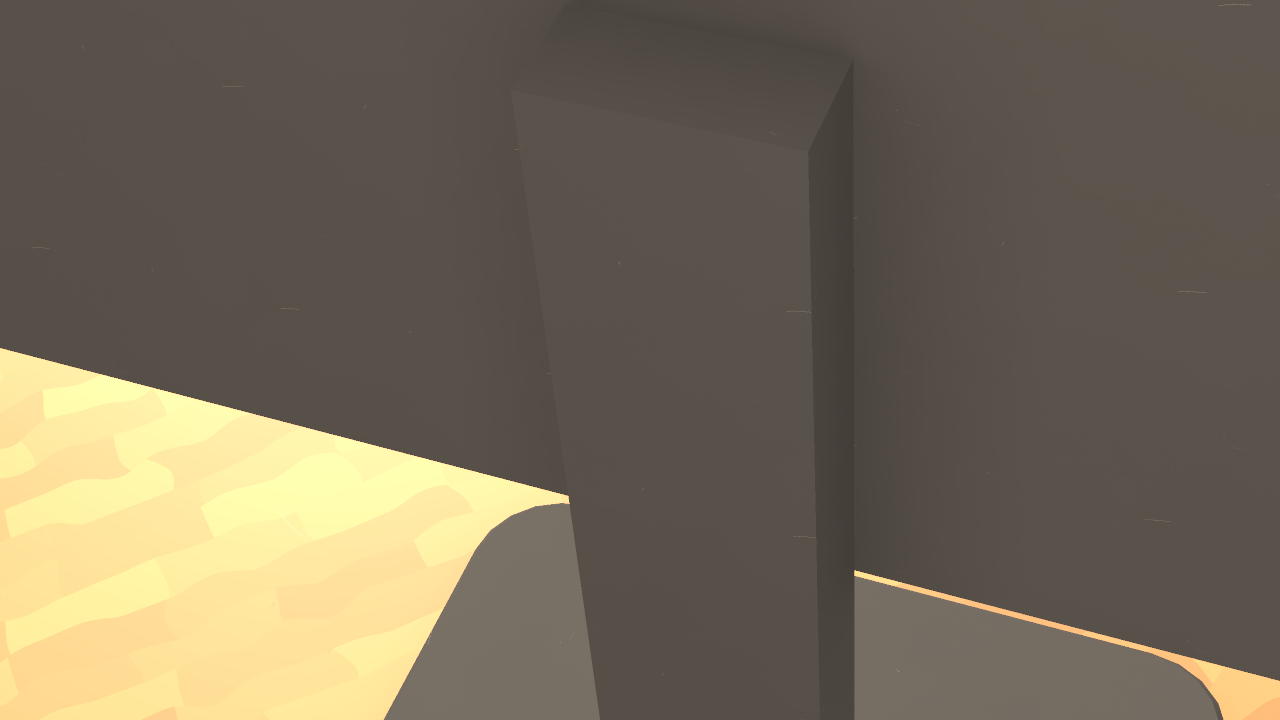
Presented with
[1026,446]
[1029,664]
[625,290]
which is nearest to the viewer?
[625,290]

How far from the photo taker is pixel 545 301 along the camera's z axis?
1.481ft

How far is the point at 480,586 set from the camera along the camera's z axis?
2.229 ft

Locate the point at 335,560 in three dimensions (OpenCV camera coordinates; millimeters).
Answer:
(-91, 60, 703)

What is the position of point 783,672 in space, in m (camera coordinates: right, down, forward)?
(0.031, 0.068, 0.513)

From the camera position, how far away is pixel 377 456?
2.393 feet

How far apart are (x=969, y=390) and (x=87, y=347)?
0.744 ft

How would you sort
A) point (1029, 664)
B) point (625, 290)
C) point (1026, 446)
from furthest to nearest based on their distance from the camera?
point (1029, 664) > point (1026, 446) > point (625, 290)

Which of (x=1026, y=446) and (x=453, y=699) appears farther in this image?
(x=453, y=699)

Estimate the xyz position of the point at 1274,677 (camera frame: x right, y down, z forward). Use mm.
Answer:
(134, 67, 494)

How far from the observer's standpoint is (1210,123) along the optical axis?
395 mm

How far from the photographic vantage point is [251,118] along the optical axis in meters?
0.487

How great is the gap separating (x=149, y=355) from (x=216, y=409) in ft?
0.605

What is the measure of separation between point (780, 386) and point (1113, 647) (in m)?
0.243

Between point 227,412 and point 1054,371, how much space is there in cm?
36.2

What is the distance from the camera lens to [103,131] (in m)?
0.509

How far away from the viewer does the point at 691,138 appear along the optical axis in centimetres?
40.5

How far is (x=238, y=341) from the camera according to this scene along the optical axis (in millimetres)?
547

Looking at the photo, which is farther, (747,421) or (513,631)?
(513,631)

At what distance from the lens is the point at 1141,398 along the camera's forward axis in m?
0.449

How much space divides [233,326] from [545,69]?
0.508ft

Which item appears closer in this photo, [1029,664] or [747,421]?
[747,421]

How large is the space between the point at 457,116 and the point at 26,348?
0.567ft
